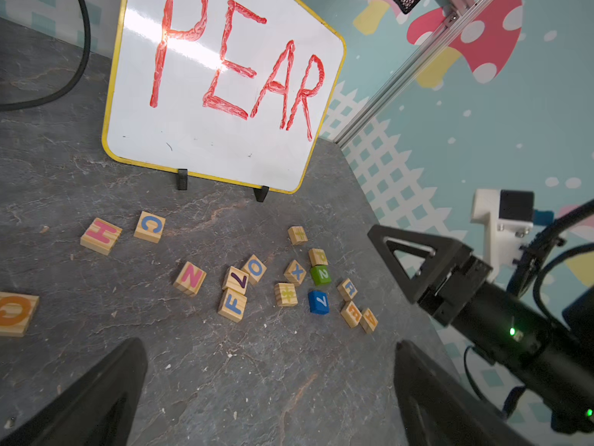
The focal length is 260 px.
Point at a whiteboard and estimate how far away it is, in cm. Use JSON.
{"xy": [180, 134], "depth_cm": 36.4}
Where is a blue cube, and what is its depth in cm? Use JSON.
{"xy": [318, 297], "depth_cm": 42.2}
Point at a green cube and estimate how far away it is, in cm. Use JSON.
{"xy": [321, 274], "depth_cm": 45.5}
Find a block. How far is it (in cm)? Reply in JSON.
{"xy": [10, 309], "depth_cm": 21.5}
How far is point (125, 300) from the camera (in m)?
0.28
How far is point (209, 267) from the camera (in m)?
0.36
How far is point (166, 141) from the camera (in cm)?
35.7
